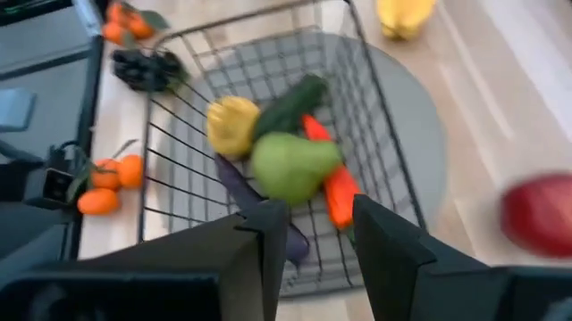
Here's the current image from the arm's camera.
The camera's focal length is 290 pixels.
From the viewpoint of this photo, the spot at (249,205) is 32.5 centimetres away.
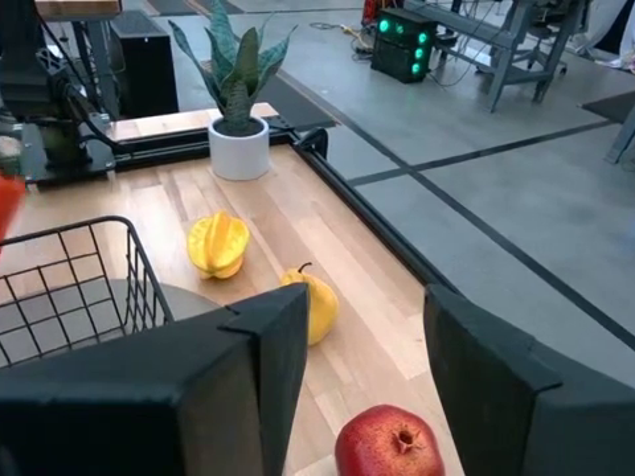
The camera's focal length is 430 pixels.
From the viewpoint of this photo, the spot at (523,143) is 304.9 centimetres away.
